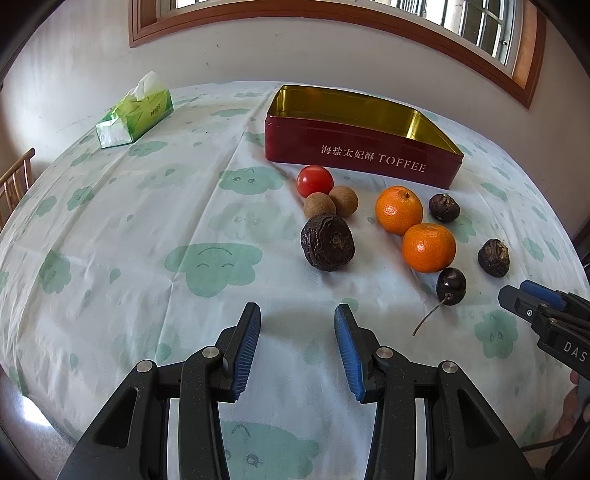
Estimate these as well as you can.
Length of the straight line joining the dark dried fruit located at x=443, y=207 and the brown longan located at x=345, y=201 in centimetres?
11 centimeters.
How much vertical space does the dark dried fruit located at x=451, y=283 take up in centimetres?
2 centimeters.
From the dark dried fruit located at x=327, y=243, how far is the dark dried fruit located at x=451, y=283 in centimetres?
9 centimeters.
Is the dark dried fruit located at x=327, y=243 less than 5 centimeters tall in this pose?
Yes.
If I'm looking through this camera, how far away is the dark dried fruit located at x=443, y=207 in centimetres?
19 centimeters.
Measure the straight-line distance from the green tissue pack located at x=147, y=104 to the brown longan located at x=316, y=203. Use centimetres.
36 centimeters.
